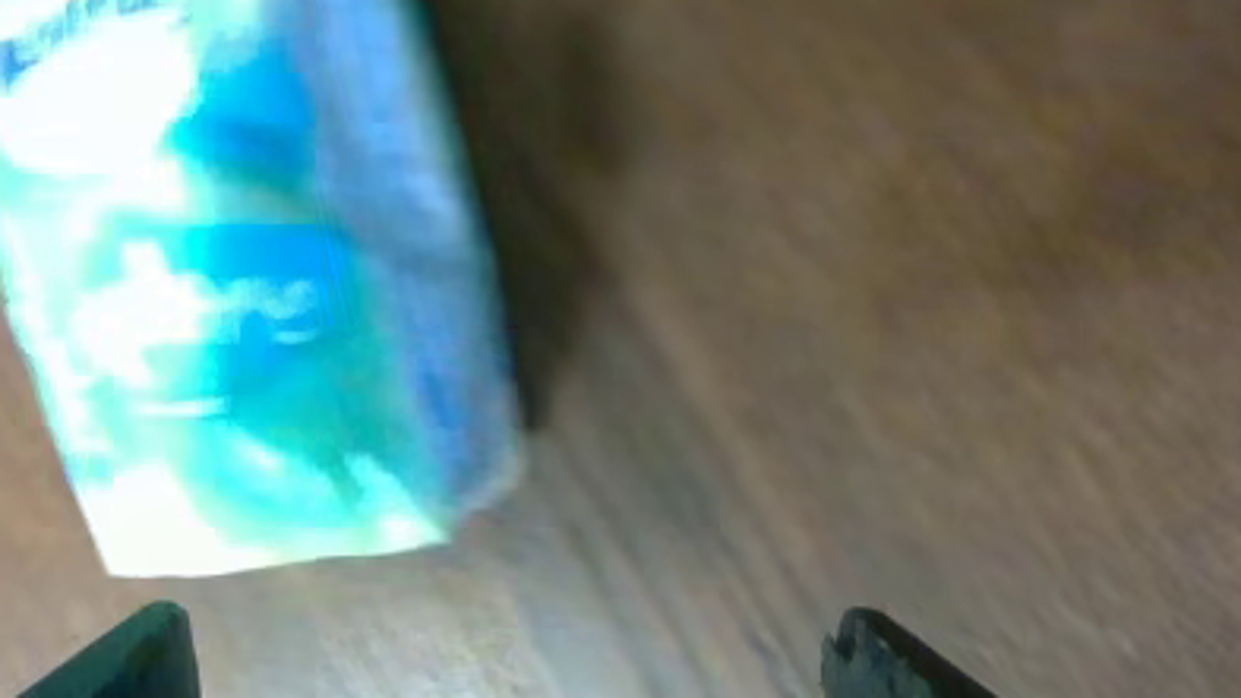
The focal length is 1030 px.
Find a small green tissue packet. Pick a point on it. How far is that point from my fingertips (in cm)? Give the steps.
Where the fingertips would meet: at (506, 659), depth: about 9.5 cm
Small green tissue packet: at (191, 115), depth: about 10.6 cm
Ahead = object depth - fingertip depth = 10.6 - 9.5 = 1.1 cm
Right of the fingertips: about -3.3 cm
Down from the fingertips: about -5.2 cm
Total distance = sqrt(ahead^2 + right^2 + down^2) = sqrt(1.1^2 + (-3.3)^2 + (-5.2)^2) = 6.3 cm
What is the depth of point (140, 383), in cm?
11.3
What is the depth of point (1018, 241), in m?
0.116
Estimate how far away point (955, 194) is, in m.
0.117
